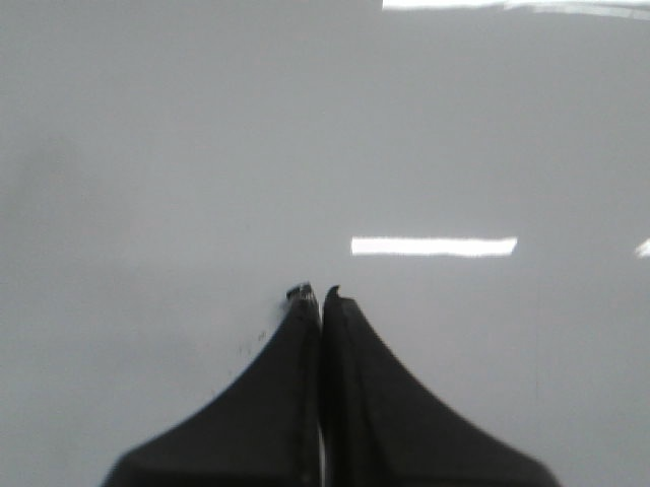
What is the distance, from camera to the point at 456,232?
40.4 cm

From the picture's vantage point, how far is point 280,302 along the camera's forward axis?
399 millimetres

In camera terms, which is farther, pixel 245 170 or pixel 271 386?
pixel 245 170

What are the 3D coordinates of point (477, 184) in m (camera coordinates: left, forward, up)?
(-0.123, 0.405, 0.030)

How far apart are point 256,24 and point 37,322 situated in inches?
11.64

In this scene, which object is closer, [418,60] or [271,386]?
[271,386]

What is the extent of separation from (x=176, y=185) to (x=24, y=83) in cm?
14.8

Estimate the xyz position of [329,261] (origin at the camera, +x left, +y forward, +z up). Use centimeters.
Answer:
(-0.3, 40.1, -3.3)

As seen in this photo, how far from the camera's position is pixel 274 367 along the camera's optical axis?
8.7 centimetres

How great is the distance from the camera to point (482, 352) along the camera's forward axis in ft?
1.308

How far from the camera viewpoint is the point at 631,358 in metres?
0.400

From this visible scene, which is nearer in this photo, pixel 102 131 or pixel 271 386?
pixel 271 386

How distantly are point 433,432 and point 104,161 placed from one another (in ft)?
1.297

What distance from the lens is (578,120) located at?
1.339ft

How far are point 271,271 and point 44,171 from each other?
7.83 inches

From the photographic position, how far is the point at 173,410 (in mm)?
393

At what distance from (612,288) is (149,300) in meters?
0.370

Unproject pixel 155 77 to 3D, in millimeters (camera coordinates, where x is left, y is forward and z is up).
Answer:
(138, 408, 117)

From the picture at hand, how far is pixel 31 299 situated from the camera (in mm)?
397

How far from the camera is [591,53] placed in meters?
0.411

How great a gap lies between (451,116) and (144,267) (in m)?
0.276
